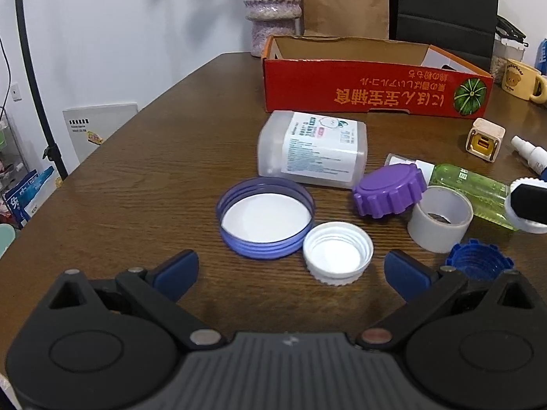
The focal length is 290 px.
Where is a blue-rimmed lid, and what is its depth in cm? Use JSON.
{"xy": [265, 216], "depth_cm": 20.7}
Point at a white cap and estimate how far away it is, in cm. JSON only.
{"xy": [337, 250], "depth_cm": 16.9}
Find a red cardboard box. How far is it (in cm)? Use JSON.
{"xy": [321, 75], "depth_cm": 33.5}
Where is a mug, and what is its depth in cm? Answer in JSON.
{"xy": [522, 78], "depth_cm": 48.7}
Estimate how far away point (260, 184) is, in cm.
22.8
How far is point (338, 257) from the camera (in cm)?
16.4
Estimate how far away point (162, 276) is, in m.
0.102
